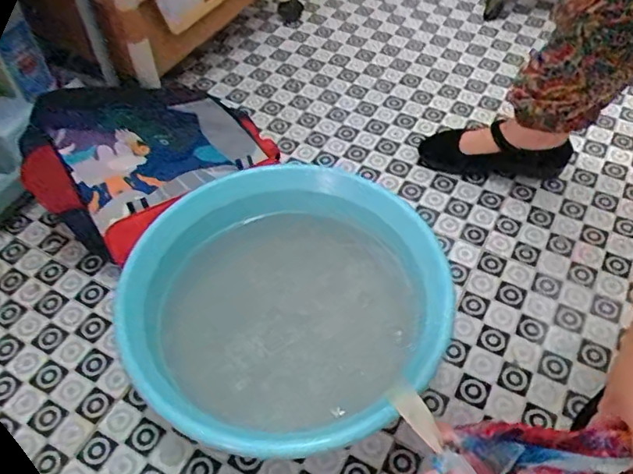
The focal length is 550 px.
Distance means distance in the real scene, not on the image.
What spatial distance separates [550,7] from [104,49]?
935mm

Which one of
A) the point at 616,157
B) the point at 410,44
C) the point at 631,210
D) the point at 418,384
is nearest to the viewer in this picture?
the point at 418,384

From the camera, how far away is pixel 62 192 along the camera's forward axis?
2.242 ft

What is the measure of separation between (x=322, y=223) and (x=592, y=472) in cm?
42.0

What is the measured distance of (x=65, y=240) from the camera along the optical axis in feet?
2.63

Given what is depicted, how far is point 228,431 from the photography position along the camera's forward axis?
496 mm

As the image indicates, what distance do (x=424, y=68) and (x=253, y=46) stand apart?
34.7 centimetres

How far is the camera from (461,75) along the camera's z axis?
103.6 centimetres

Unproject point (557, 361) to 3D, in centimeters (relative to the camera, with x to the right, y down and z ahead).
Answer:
(28.9, 14.9, 65.6)

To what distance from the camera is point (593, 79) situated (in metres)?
0.64

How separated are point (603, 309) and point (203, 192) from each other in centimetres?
52.8

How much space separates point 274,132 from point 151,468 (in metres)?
0.56

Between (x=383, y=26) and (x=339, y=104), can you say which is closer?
(x=339, y=104)

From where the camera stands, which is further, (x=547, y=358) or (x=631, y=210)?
(x=631, y=210)

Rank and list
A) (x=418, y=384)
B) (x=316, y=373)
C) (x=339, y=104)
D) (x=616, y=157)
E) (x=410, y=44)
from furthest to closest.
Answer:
(x=410, y=44) > (x=339, y=104) > (x=616, y=157) > (x=316, y=373) > (x=418, y=384)

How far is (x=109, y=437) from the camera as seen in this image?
612 mm

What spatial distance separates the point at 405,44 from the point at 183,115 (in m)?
0.52

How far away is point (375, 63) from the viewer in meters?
1.07

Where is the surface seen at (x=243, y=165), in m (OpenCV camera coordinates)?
(-0.104, -0.102, 0.776)

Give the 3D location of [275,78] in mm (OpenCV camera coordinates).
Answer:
(-79, -303, 1043)

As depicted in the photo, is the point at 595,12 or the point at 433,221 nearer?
the point at 595,12

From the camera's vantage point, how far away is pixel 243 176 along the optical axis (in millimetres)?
684

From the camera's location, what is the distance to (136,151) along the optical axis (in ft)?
2.42
